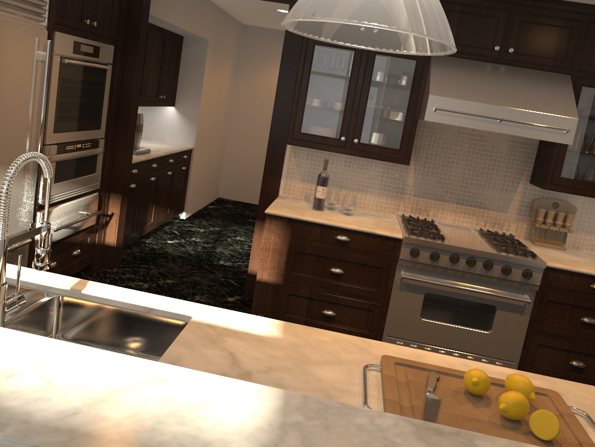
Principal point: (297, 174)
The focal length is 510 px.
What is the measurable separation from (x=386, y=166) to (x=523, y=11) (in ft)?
4.65

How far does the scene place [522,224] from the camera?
12.8 feet

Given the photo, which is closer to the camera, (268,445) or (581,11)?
(268,445)

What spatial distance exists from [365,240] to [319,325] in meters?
0.68

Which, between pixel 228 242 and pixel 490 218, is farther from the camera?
pixel 228 242

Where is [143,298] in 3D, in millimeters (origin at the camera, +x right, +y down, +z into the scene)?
(-541, 433, 1806)

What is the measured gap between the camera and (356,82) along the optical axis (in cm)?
362

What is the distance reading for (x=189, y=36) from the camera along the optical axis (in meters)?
5.97

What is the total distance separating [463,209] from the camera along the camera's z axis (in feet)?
12.9

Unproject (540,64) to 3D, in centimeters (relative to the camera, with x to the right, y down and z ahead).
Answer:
(164, -75, 346)

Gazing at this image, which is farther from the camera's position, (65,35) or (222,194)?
(222,194)

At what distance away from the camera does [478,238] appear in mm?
3660

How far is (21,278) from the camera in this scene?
181cm

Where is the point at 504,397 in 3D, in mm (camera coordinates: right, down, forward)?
(558, 599, 1382)

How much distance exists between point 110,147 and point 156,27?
1696 millimetres

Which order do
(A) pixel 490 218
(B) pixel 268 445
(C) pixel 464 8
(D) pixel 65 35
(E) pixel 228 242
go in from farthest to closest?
(E) pixel 228 242 > (A) pixel 490 218 > (C) pixel 464 8 > (D) pixel 65 35 > (B) pixel 268 445

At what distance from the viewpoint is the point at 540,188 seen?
3854 mm

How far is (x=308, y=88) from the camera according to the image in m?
3.67

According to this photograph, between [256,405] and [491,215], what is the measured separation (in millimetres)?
3324

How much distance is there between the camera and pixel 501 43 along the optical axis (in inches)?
137

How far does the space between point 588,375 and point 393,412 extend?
9.06ft

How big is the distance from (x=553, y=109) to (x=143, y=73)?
3.71 metres

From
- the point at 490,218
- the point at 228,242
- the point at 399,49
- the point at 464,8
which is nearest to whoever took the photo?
the point at 399,49
